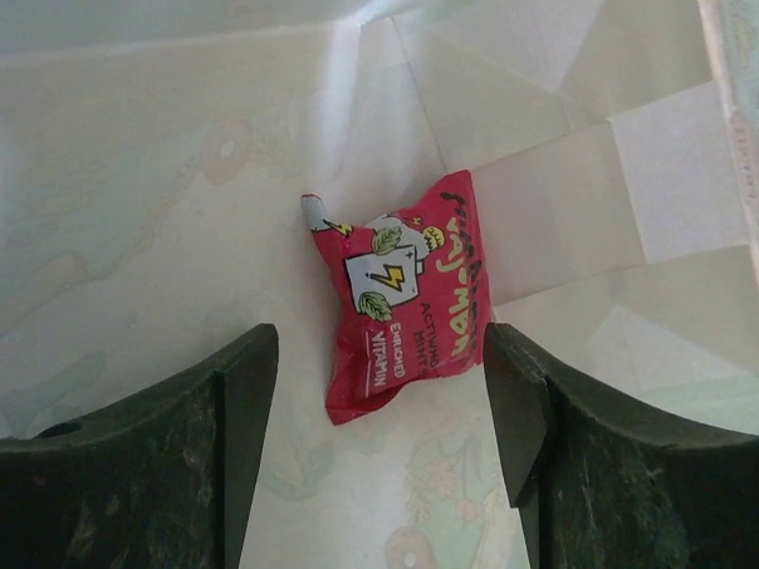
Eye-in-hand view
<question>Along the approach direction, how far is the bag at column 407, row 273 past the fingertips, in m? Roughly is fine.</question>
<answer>~0.04 m</answer>
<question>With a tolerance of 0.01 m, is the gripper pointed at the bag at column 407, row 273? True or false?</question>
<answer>false</answer>
